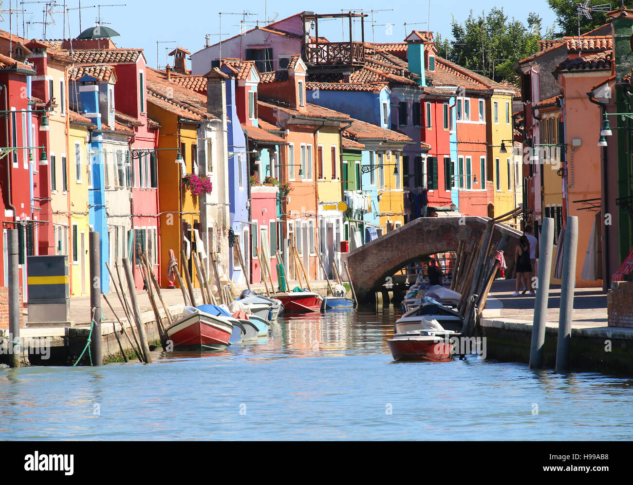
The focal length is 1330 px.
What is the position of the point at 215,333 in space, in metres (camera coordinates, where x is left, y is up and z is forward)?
(2.25, -2.03, 29.75)

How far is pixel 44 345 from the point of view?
24172 mm

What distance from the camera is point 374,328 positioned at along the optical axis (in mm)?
36219

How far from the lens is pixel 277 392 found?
859 inches

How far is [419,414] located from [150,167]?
84.6ft

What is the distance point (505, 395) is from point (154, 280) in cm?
1083

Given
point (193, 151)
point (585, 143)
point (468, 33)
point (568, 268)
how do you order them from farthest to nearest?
point (468, 33), point (193, 151), point (585, 143), point (568, 268)

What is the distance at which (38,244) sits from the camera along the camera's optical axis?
111 feet

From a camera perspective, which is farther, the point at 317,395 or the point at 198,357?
the point at 198,357

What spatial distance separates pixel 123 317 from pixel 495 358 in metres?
8.60

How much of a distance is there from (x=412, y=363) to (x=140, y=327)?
5194 mm

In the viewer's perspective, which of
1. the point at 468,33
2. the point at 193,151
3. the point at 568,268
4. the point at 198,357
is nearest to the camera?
the point at 568,268

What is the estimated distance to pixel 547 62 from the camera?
46719mm

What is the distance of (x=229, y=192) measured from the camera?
48469 millimetres

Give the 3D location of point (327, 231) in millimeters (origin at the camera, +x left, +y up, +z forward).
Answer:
(-487, 466, 56469)

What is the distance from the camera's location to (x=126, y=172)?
41.8 metres

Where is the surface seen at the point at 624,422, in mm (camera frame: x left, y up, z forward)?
(-4073, -2379, 17562)

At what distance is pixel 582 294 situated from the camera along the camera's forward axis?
32.1 m

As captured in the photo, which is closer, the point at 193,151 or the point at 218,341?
the point at 218,341

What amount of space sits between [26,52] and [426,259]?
2392 centimetres

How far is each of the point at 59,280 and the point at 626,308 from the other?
10.4 metres

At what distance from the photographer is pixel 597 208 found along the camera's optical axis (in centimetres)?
3528

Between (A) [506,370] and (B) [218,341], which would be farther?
(B) [218,341]
